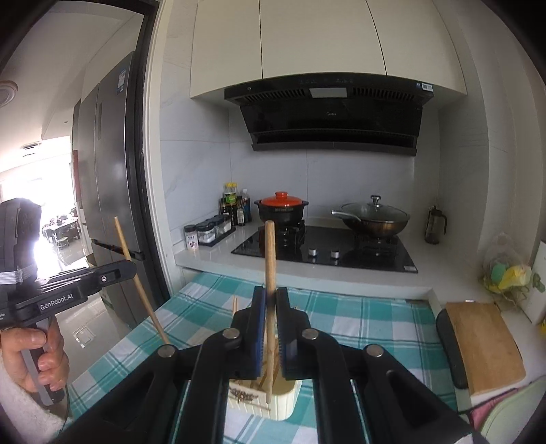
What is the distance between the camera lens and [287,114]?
2.913ft

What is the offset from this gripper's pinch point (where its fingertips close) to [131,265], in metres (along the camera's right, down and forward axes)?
(-0.140, -0.007, 0.049)

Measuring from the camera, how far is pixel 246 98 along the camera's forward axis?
31.32 inches

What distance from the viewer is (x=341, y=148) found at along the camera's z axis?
93.9 cm

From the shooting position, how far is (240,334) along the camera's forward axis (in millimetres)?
79

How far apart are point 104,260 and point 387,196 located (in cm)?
186.2

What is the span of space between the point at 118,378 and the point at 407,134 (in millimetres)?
1383

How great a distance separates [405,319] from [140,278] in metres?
1.20

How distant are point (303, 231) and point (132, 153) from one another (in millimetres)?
878

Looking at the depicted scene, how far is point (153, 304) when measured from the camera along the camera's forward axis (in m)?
1.00

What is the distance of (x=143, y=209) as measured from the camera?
0.75 m

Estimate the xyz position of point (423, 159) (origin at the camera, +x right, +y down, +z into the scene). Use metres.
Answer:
(0.840, -0.417, 0.853)

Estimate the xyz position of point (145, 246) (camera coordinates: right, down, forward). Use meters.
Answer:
(-0.556, 0.047, 0.830)

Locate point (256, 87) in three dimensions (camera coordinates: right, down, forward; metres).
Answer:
(-0.053, -0.615, 0.708)

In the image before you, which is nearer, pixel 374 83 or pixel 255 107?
pixel 374 83

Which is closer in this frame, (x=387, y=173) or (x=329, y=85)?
(x=329, y=85)

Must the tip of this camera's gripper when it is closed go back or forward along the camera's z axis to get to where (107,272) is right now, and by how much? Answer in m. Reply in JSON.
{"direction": "forward", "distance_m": 0.021}

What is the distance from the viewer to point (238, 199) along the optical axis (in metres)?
1.20

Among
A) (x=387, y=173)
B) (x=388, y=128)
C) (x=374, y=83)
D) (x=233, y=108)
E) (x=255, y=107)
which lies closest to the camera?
(x=374, y=83)

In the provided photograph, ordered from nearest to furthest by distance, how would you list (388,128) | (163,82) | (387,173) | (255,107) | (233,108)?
(163,82)
(388,128)
(255,107)
(387,173)
(233,108)

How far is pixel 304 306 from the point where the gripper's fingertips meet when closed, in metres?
0.53

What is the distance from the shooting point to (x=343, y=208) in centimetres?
86.0

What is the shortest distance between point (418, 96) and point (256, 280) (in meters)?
0.99

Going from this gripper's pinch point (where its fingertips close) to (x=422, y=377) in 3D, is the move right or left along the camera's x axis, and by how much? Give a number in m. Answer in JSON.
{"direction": "right", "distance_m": 0.349}

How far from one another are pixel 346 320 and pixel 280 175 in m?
0.89

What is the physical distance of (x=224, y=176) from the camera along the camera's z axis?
1.21 meters

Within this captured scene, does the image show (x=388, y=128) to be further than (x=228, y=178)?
No
